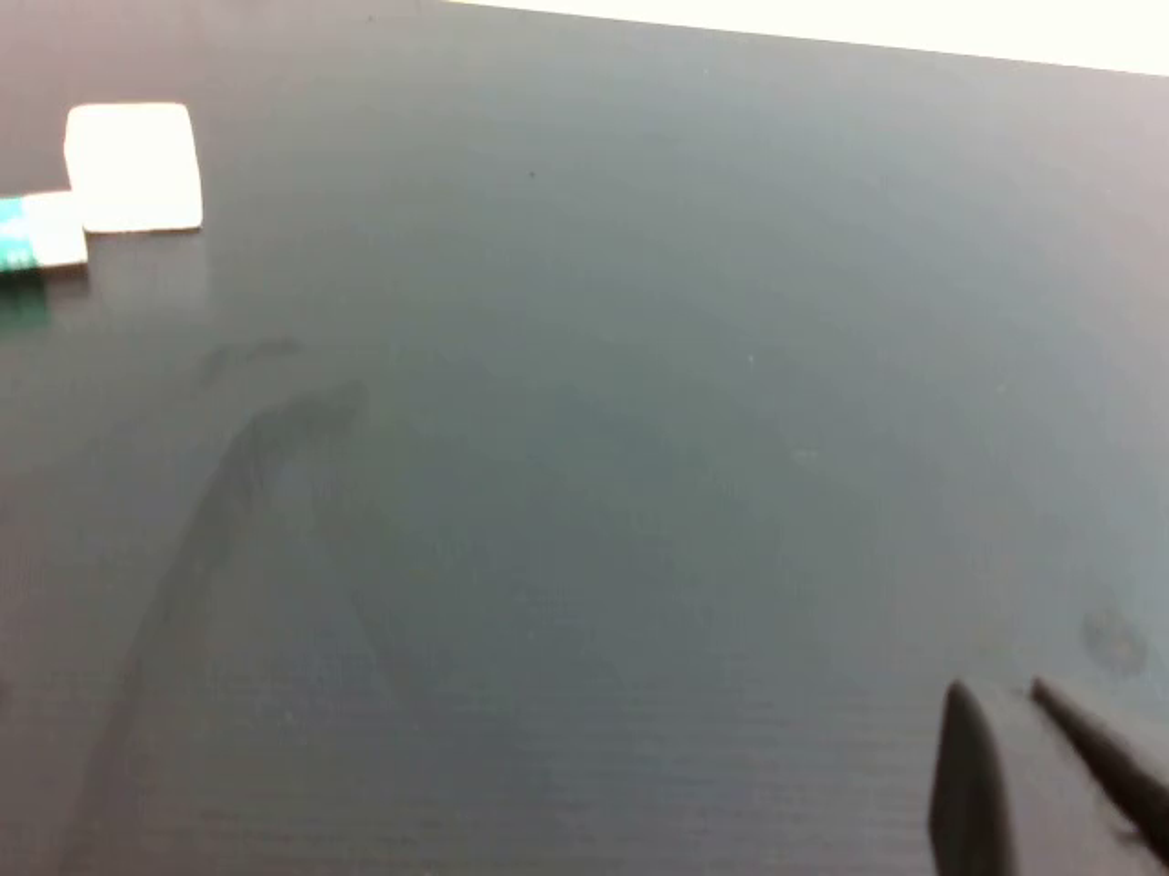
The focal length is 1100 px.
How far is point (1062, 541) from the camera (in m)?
0.249
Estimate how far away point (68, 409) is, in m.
0.245
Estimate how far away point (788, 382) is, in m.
0.282
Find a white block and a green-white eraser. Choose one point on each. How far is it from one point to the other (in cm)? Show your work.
White block: pixel (132, 159), depth ≈ 30.0 cm
Green-white eraser: pixel (42, 236), depth ≈ 27.8 cm
Difference across the image ≈ 2.9 cm
Depth difference = 30.0 - 27.8 = 2.2 cm
Straight-line distance = sqrt(difference across the image^2 + depth difference^2) = sqrt(2.9^2 + 2.2^2) = 3.6 cm
